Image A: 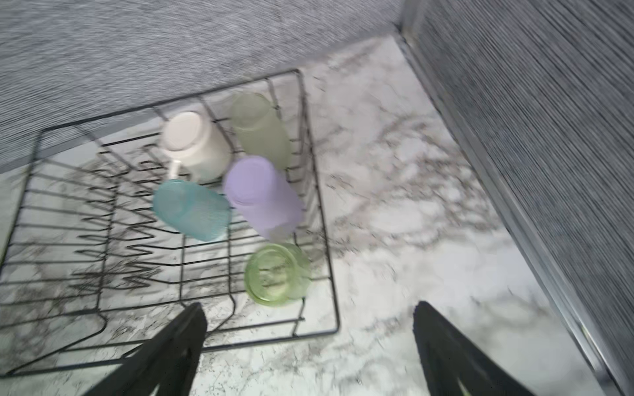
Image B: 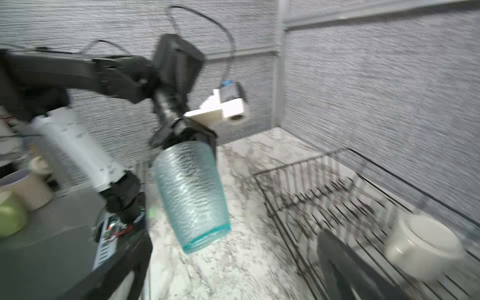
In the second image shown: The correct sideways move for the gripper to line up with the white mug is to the right.
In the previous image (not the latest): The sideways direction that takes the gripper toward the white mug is left.
